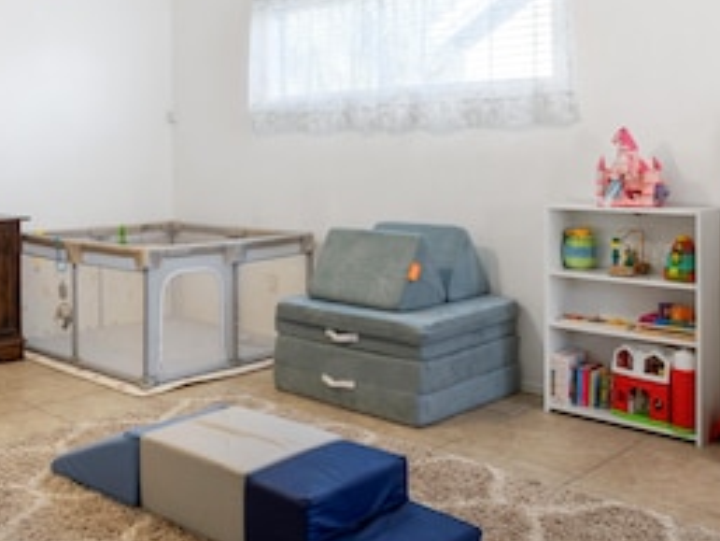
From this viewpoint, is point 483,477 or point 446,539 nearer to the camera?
point 446,539

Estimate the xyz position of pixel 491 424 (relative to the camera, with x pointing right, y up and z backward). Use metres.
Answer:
(0.56, -0.69, -4.31)

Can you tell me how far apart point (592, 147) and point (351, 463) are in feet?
8.23

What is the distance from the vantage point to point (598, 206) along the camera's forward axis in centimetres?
429

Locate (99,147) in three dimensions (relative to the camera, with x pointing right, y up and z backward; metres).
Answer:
(-1.88, 0.88, -5.85)

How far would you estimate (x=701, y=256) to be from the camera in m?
4.10

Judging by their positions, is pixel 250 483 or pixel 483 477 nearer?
pixel 250 483

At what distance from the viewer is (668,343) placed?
4272mm

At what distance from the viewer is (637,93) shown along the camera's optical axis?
14.5 ft

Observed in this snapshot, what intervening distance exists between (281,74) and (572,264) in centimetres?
225

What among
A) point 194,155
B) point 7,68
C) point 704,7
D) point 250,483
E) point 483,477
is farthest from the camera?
point 194,155

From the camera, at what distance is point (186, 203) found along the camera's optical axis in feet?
20.7

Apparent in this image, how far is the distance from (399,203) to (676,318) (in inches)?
62.7

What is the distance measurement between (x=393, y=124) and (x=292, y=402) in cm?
176

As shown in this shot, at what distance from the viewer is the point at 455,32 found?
4837mm

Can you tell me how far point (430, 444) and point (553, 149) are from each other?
1701mm

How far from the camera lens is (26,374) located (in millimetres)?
4685

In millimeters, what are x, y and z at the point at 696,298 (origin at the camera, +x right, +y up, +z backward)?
(1388, -88, -4141)

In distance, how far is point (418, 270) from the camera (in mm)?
4450

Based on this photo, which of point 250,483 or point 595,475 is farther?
point 595,475

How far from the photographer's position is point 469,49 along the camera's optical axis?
15.8 feet

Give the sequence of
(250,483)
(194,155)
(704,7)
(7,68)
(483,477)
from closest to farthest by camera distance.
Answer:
(250,483) < (483,477) < (704,7) < (7,68) < (194,155)

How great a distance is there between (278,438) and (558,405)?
6.56 feet
